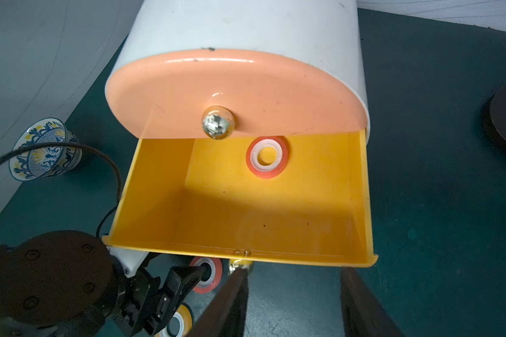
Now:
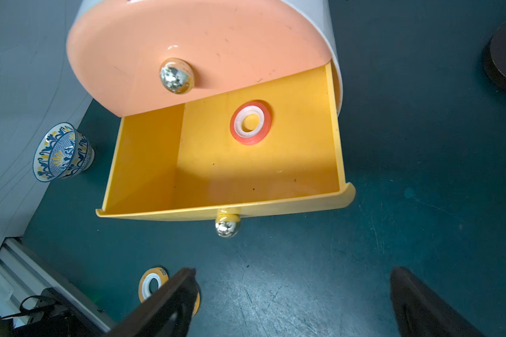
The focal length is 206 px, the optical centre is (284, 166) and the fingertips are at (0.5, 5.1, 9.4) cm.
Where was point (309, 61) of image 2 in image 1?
[347, 126]
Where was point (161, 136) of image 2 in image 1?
[174, 156]
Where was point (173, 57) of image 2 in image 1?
[219, 105]
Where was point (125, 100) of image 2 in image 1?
[152, 128]
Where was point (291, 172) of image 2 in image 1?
[304, 214]
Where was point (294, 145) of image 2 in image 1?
[310, 187]
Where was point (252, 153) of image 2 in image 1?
[265, 188]
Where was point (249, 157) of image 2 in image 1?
[262, 191]
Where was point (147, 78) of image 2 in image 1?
[185, 117]
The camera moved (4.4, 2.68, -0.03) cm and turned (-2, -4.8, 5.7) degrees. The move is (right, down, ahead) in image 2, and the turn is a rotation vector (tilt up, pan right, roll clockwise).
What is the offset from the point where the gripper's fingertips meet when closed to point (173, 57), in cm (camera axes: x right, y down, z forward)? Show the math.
In image 1: (219, 105)
Lens distortion: small
With the camera's turn undone = (219, 105) rotated by (2, 4.8, -5.7) degrees = (231, 105)
Shift in x = 231 - 173 = 58 px
Pixels from centre = 231 - 284 = -53 px
Depth = (focal length * move right - pixels from centre * move ahead) / shift = (206 * 4.4 - (-53) * (-0.03)) / 58 = (906.4 - 1.59) / 58 = 904.81 / 58 = 15.6 cm
Right of the camera ≈ -8.5 cm
Down from the camera ≈ -7.8 cm
Offset = (right, down, depth) - fingertips = (-8.5, -7.8, 15.6) - (0.5, 5.1, 9.4) = (-9.0, -12.9, 6.2) cm
Between the fingers? no
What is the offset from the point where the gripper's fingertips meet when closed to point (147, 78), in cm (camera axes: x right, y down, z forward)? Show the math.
In image 1: (185, 117)
Lens distortion: small
With the camera's turn undone = (185, 117) rotated by (2, 4.8, -5.7) degrees = (200, 120)
Shift in x = 200 - 147 = 53 px
Pixels from centre = 200 - 284 = -84 px
Depth = (focal length * move right - pixels from centre * move ahead) / shift = (206 * 4.4 - (-84) * (-0.03)) / 53 = (906.4 - 2.52) / 53 = 903.88 / 53 = 17.1 cm
Right of the camera ≈ -11.5 cm
Down from the camera ≈ -6.8 cm
Offset = (right, down, depth) - fingertips = (-11.5, -6.8, 17.1) - (0.5, 5.1, 9.4) = (-12.0, -11.9, 7.7) cm
Between the fingers? no
